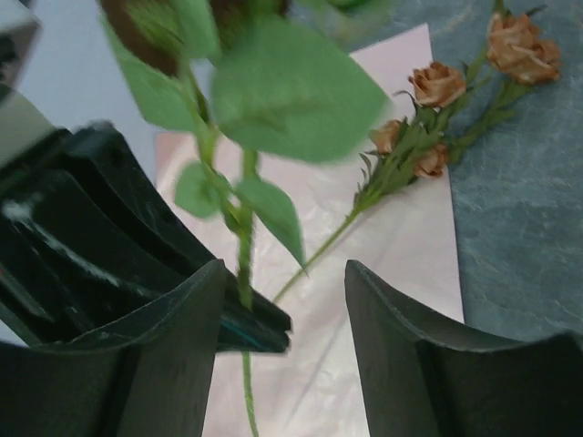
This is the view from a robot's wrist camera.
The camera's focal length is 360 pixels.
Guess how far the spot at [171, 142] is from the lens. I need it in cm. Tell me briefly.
Looking through the camera, the spot at [171, 142] is about 69.3 cm away.

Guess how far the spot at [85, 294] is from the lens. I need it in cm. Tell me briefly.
Looking through the camera, the spot at [85, 294] is about 13.5 cm away.

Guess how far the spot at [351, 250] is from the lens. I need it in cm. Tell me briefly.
Looking through the camera, the spot at [351, 250] is about 42.4 cm away.

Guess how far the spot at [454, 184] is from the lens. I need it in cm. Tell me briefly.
Looking through the camera, the spot at [454, 184] is about 37.3 cm away.

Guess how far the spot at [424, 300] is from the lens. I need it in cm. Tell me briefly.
Looking through the camera, the spot at [424, 300] is about 35.5 cm away.

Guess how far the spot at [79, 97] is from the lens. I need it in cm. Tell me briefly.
Looking through the camera, the spot at [79, 97] is about 56.6 cm away.

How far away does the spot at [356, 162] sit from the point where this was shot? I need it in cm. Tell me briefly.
The range from the camera to the spot at [356, 162] is 45.2 cm.

